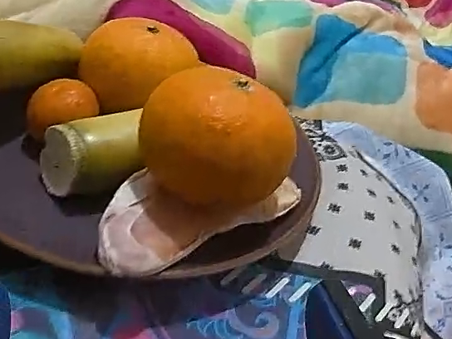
**Before I do anything, I need to know how wide the large orange at column 218, row 138 is. Use mm.**
60 mm

